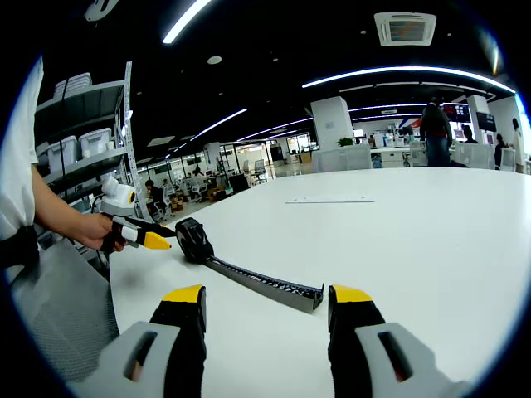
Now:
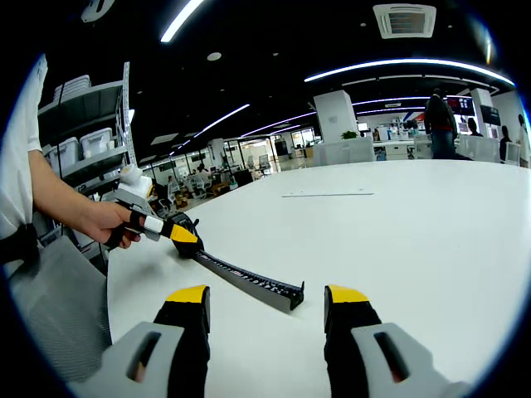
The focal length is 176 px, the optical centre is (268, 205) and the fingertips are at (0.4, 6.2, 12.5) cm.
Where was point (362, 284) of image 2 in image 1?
[366, 285]
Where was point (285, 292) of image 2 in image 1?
[307, 294]
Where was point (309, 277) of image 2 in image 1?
[323, 278]
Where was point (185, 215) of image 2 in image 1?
[195, 221]
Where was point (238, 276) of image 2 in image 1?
[256, 281]
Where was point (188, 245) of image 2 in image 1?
[198, 251]
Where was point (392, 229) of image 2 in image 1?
[394, 234]
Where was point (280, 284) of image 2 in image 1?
[300, 287]
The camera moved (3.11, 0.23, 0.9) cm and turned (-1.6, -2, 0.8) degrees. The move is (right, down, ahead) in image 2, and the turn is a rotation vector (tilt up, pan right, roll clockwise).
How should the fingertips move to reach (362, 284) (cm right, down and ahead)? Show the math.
Match in image 1: (366, 285)
Lens distortion: too large to triangulate
Depth ~ 15.7 cm
Right of the camera ~ 10.1 cm
Down from the camera ~ 8.6 cm
From the fingertips = (right, down, depth) - fingertips = (10.1, 8.6, 15.7) - (0.4, 6.2, 12.5) = (9.7, 2.4, 3.2) cm
Between the fingers? no
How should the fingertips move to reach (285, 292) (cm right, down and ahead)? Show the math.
Match in image 1: (307, 294)
Lens distortion: too large to triangulate
Depth ~ 16.1 cm
Right of the camera ~ 1.7 cm
Down from the camera ~ 8.9 cm
From the fingertips = (right, down, depth) - fingertips = (1.7, 8.9, 16.1) - (0.4, 6.2, 12.5) = (1.3, 2.7, 3.6) cm
Between the fingers? no
